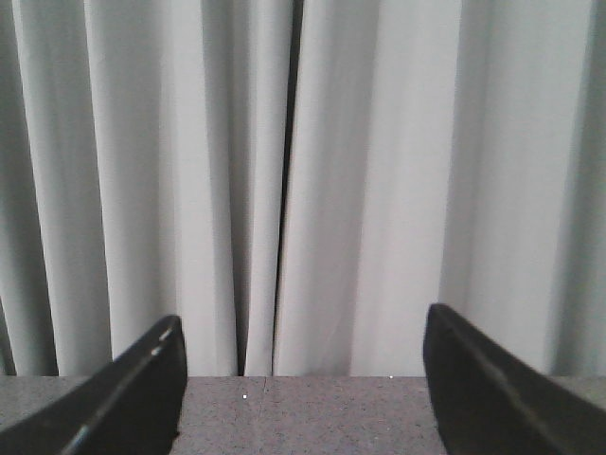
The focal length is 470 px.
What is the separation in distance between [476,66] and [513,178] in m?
0.16

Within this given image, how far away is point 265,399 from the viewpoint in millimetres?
640

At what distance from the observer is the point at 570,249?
669mm

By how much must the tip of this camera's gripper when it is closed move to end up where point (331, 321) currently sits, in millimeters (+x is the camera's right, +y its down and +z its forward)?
(45, 128, 594)

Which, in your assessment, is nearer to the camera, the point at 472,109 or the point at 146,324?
the point at 472,109

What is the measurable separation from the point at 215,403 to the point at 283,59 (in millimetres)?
464

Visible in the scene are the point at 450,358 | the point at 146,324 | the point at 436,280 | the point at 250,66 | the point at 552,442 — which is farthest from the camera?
the point at 146,324

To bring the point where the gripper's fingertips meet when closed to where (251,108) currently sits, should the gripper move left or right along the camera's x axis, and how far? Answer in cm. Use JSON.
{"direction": "left", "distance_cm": 6.8}

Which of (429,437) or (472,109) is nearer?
(429,437)

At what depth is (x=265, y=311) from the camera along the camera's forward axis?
2.218 feet

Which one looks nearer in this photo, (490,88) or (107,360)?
(490,88)

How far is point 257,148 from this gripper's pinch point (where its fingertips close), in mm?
523

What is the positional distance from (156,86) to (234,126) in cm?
12.1

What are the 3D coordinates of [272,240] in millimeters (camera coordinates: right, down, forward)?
(-39, 33, 652)

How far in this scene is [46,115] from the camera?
2.082 ft

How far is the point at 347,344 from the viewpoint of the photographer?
2.415 ft

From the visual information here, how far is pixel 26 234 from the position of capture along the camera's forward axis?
0.69 meters

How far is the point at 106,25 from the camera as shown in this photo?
59.3 centimetres

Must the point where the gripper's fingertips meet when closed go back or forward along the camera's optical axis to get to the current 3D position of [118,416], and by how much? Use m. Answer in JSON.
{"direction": "back", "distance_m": 0.042}

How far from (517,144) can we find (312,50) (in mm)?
310

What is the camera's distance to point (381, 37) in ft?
2.05

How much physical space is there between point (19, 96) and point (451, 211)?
2.030 ft

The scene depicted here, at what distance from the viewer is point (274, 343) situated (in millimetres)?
699

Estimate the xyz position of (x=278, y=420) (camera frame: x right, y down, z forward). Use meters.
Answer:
(-0.027, 0.259, 0.597)

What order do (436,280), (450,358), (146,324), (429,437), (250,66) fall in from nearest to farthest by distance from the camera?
1. (450,358)
2. (429,437)
3. (250,66)
4. (436,280)
5. (146,324)

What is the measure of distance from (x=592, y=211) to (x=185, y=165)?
0.58 meters

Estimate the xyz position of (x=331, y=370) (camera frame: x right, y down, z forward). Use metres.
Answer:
(0.050, 0.240, 0.731)
